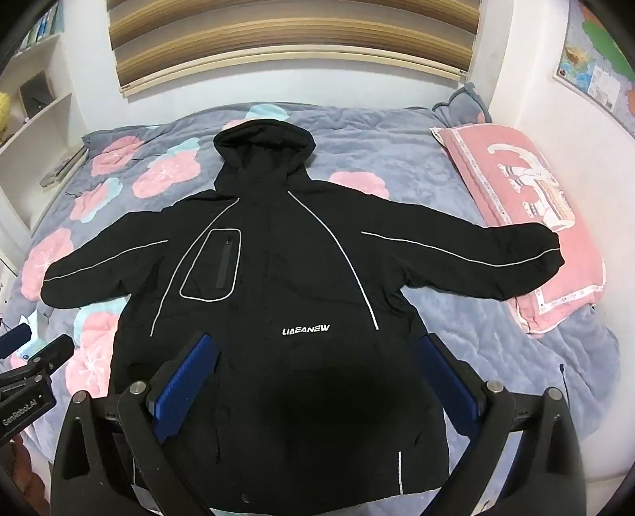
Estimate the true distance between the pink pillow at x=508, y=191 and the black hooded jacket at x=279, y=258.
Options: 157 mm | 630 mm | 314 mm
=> 630 mm
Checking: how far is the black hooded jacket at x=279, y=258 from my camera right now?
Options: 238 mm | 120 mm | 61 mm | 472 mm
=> 472 mm
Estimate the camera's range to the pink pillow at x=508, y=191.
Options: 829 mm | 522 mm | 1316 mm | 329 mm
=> 522 mm
